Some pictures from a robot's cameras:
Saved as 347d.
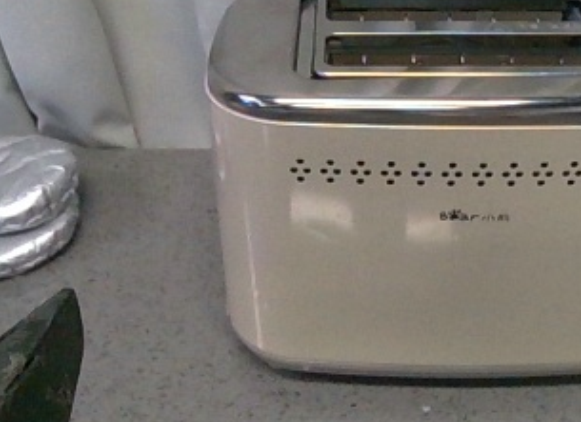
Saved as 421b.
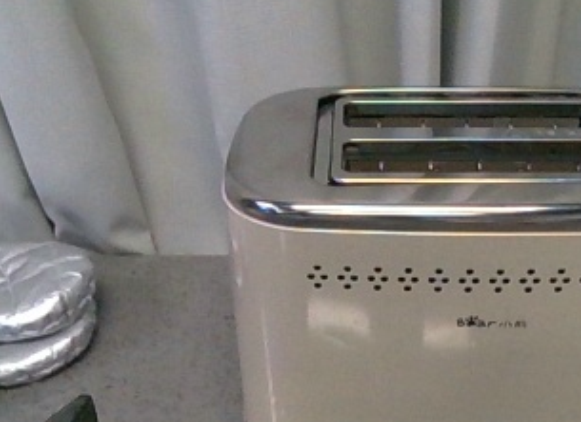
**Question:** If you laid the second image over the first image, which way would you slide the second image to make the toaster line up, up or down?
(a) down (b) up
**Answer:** (b)

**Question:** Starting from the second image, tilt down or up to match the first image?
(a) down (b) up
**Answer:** (a)

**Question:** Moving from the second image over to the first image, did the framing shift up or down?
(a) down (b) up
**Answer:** (a)

